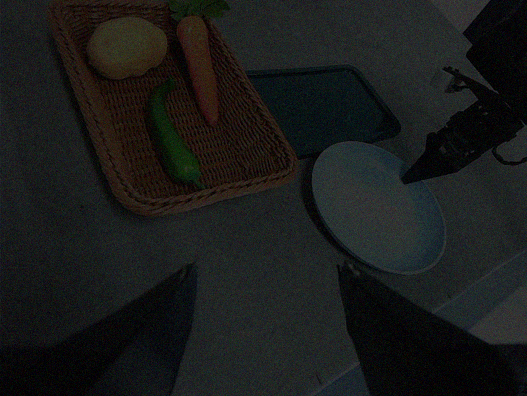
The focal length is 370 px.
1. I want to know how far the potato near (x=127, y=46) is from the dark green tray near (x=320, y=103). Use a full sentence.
The segment joining the potato near (x=127, y=46) and the dark green tray near (x=320, y=103) has a length of 29.4 centimeters.
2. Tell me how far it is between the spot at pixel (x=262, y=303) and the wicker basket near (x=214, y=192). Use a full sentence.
A string stretched from the spot at pixel (x=262, y=303) to the wicker basket near (x=214, y=192) would measure 12.3 centimeters.
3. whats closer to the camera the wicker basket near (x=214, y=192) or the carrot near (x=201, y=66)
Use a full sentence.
In the comparison between the wicker basket near (x=214, y=192) and the carrot near (x=201, y=66), the closer to the camera is the wicker basket.
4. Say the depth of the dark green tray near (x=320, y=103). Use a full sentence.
The dark green tray near (x=320, y=103) is at a depth of 58.6 centimeters.
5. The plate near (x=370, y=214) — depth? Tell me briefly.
The scene depth at the plate near (x=370, y=214) is 49.8 centimeters.
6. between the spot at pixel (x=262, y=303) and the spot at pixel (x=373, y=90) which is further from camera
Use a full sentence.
Checking the spot at pixel (x=262, y=303) against the spot at pixel (x=373, y=90), the farther from the camera turns out to be the spot at pixel (x=373, y=90).
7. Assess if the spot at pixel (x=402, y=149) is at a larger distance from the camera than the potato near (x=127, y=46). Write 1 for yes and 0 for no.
1
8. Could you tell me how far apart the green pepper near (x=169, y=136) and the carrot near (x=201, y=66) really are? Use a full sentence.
Measured point to point, the green pepper near (x=169, y=136) and the carrot near (x=201, y=66) are 11.4 centimeters apart.
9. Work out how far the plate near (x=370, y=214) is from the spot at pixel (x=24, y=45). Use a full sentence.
Between the plate near (x=370, y=214) and the spot at pixel (x=24, y=45), the distance is 46.8 centimeters.
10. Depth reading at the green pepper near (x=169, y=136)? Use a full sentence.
The picture puts the green pepper near (x=169, y=136) at a depth of 39.0 centimeters.
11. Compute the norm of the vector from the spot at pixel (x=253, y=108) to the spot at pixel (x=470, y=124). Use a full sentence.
The spot at pixel (x=253, y=108) and the spot at pixel (x=470, y=124) sit about 24.6 centimeters from each other.
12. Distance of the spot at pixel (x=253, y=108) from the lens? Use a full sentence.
From the lens, the spot at pixel (x=253, y=108) is about 44.4 centimeters away.
